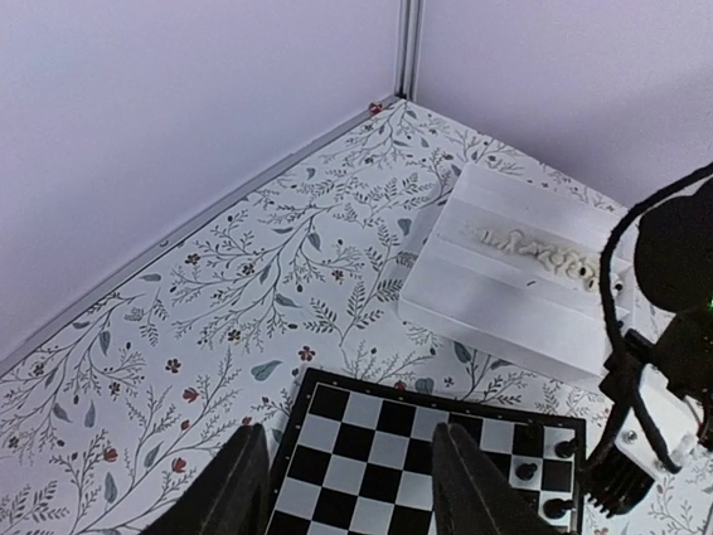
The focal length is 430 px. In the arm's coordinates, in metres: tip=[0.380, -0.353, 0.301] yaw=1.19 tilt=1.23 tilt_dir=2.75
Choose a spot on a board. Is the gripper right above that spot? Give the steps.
Board: pixel (350, 468)
Spot straight below the gripper: (341, 533)
Offset right in the picture ≈ 0.007 m
Offset up in the picture ≈ 0.057 m
Picture right, in the arm's axes = (cos(yaw), sin(yaw)) = (cos(1.19), sin(1.19)) = (0.372, 0.928)
Picture up, in the arm's axes = (-sin(yaw), cos(yaw)) = (-0.928, 0.372)
Move = offset right * picture right + offset up * picture up = 0.007 * (0.372, 0.928) + 0.057 * (-0.928, 0.372) = (-0.050, 0.028) m
Target = tip + move = (0.380, -0.353) + (-0.050, 0.028) = (0.330, -0.325) m
Distance to move = sqrt((-0.050)^2 + 0.028^2) = 0.057 m
Lined up (within 0.02 m)? 0.057 >= 0.02, so no
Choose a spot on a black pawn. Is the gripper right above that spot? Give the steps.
Black pawn: pixel (556, 509)
Spot straight below the gripper: (341, 533)
Offset right in the picture ≈ 0.185 m
Offset up in the picture ≈ 0.002 m
Picture right, in the arm's axes = (cos(yaw), sin(yaw)) = (cos(1.19), sin(1.19)) = (0.372, 0.928)
Picture up, in the arm's axes = (-sin(yaw), cos(yaw)) = (-0.928, 0.372)
Move = offset right * picture right + offset up * picture up = 0.185 * (0.372, 0.928) + 0.002 * (-0.928, 0.372) = (0.067, 0.172) m
Target = tip + move = (0.380, -0.353) + (0.067, 0.172) = (0.447, -0.181) m
Distance to move = sqrt(0.067^2 + 0.172^2) = 0.185 m
Lined up (within 0.02 m)? 0.185 >= 0.02, so no
